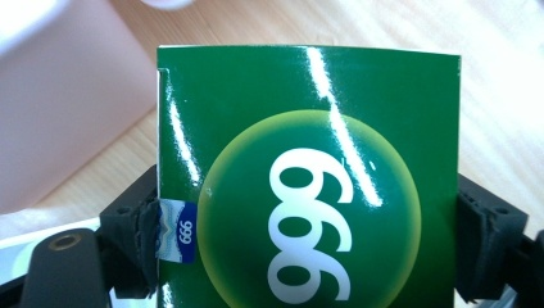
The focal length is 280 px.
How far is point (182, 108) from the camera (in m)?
0.07
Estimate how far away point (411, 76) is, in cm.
7.0
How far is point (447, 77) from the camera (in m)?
0.07
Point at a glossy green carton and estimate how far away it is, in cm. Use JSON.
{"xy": [308, 130], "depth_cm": 7.1}
